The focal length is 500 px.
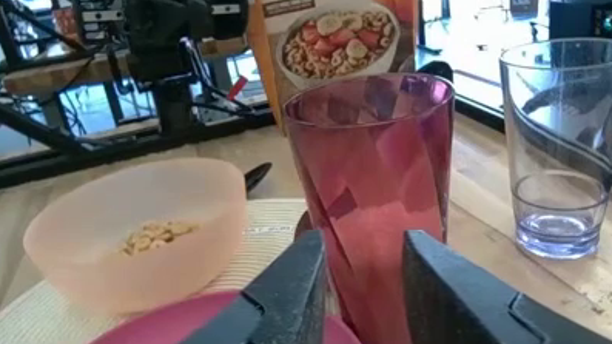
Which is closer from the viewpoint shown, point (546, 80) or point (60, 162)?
point (546, 80)

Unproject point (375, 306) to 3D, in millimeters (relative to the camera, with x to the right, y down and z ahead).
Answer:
(37, 72, 272)

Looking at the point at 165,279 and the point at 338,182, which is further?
the point at 165,279

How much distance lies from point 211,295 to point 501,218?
240mm

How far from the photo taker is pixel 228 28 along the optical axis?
57.9cm

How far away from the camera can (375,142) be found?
223mm

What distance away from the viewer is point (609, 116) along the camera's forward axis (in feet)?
1.00

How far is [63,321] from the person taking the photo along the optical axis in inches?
14.94

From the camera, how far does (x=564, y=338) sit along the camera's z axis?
6.3cm

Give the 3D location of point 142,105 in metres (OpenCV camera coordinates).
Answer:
(-0.229, -0.093, 0.720)

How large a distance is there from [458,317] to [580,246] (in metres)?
0.33

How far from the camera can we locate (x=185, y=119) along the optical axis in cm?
71.9

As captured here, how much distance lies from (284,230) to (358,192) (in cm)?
22.1

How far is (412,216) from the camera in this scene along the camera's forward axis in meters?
0.25

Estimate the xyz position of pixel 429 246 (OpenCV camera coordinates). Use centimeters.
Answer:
(2.4, 1.4, 9.7)

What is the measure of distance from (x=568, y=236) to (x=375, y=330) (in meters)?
0.17

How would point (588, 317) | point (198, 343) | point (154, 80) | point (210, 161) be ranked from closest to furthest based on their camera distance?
point (198, 343), point (588, 317), point (210, 161), point (154, 80)

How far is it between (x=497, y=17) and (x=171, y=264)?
4623 mm

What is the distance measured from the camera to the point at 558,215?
351 mm

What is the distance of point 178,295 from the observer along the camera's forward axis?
36.5cm

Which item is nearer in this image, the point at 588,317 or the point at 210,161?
the point at 588,317

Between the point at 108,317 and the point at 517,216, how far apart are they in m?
0.31

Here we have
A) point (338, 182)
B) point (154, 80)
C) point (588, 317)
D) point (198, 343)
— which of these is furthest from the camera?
point (154, 80)
